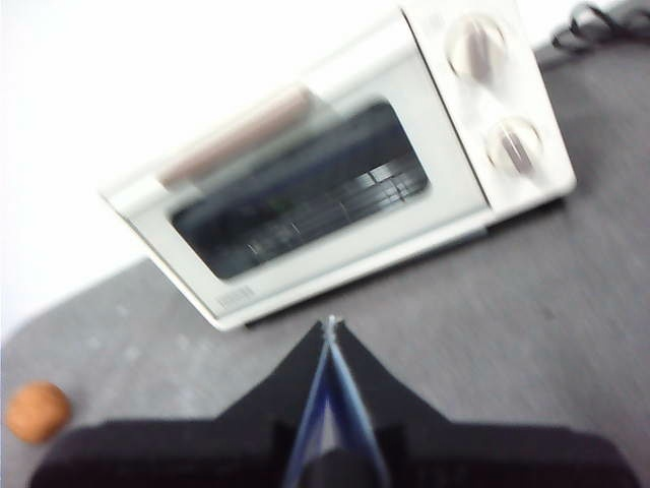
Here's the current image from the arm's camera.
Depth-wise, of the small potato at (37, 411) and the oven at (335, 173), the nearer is the oven.
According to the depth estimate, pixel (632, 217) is 34 cm from the camera.
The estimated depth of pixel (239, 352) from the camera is 47 cm.
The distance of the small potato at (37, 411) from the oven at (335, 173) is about 44 cm.
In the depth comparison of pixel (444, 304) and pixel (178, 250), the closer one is pixel (444, 304).
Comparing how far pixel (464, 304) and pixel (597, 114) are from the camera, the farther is pixel (597, 114).
